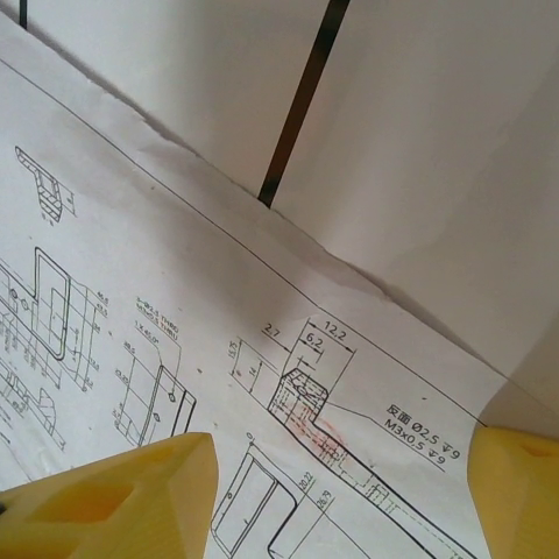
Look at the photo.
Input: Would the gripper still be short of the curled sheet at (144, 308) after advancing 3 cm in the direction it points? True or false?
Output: true
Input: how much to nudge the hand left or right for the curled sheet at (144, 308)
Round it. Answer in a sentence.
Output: Measured sideways from the fingers, the position of the curled sheet at (144, 308) is 6 cm to the left.
